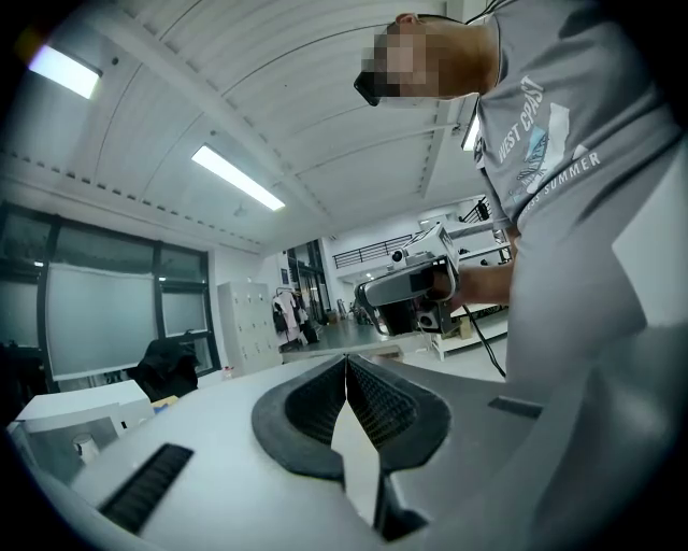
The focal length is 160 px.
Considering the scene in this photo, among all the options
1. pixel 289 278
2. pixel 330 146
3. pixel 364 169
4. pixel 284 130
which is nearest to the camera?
pixel 284 130

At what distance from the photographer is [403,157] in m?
1.970

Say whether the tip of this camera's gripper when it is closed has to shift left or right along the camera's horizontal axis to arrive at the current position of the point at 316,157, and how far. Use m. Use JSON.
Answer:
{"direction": "left", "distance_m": 0.387}

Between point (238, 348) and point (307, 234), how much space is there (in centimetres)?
261.2

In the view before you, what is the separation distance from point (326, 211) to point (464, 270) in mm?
3151

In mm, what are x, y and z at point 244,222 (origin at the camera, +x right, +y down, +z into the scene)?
(-1924, -1005, 2681)

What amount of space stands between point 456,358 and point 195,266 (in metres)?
4.812

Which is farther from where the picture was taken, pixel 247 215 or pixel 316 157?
pixel 247 215

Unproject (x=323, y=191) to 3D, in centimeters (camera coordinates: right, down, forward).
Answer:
(-38.6, -137.0, 243.8)

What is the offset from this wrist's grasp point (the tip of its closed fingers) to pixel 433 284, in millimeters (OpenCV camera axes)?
(108, -41, 92)

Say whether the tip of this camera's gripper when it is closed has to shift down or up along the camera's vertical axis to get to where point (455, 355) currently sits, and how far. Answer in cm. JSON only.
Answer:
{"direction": "down", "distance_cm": 121.1}

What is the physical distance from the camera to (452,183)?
2.660m

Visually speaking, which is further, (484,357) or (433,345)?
(433,345)

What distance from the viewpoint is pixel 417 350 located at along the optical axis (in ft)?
9.251

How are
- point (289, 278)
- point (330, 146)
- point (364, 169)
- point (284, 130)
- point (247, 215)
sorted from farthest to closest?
point (289, 278) → point (247, 215) → point (364, 169) → point (330, 146) → point (284, 130)

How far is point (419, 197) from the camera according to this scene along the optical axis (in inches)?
112.61

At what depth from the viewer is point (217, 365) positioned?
2332mm

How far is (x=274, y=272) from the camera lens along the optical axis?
4.239 meters

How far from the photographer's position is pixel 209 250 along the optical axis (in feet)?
8.576

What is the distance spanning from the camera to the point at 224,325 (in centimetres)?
234.1

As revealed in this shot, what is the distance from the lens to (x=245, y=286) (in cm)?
265.4

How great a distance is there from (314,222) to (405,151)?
2.241 m

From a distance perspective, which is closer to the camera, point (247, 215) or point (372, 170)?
point (372, 170)

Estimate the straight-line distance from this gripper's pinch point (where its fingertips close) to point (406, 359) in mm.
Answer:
2962

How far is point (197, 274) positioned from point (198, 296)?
1.405ft

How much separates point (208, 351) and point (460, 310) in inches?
174.06

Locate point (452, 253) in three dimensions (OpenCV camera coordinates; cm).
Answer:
(15.3, -3.2, 21.1)
